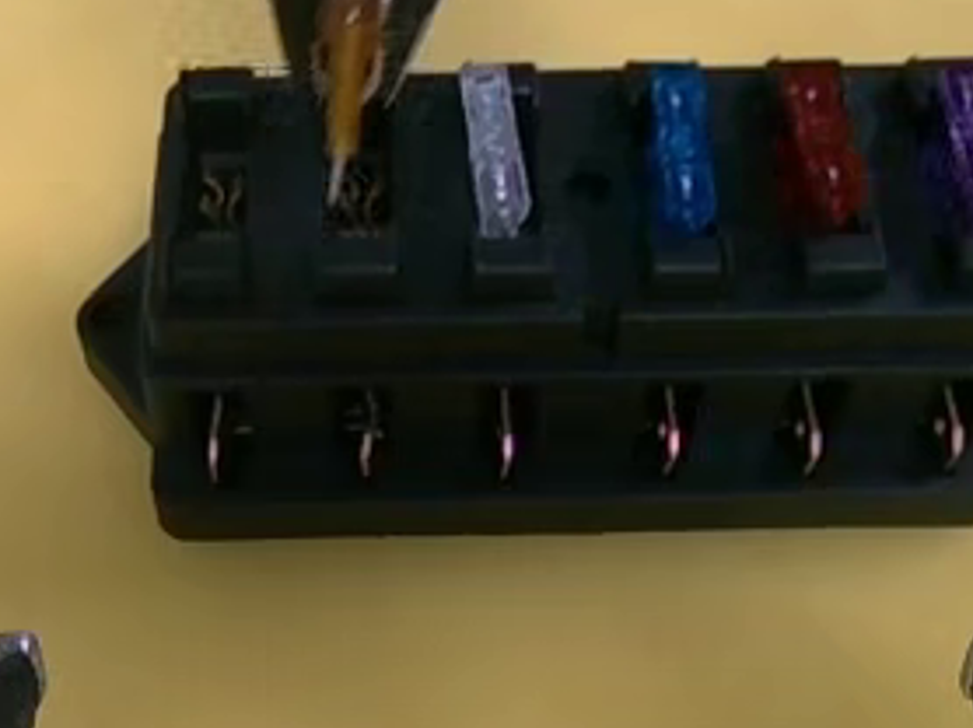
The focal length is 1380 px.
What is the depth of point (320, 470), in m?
0.151
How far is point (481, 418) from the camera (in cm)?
14.7
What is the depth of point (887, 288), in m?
0.139
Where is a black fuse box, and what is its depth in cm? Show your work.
Pixel: (358, 365)
Edge pixels: (569, 70), (574, 529)
Apparent span = √((574 - 569)² + (529 - 70)²) = 459 px
True span ≈ 5.0 cm
Depth = focal length · true span / apparent span = 1380 · 5.0 / 459 = 15.0 cm
